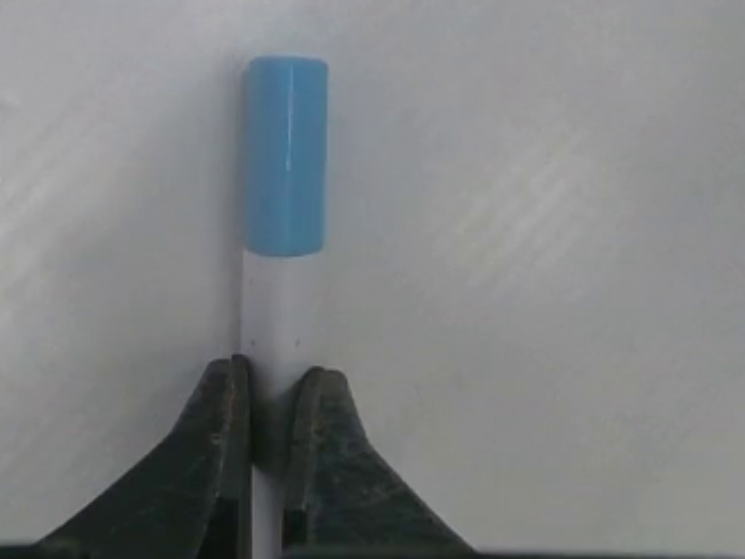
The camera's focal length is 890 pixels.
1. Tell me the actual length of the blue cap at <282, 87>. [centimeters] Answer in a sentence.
It's 3 centimetres long.
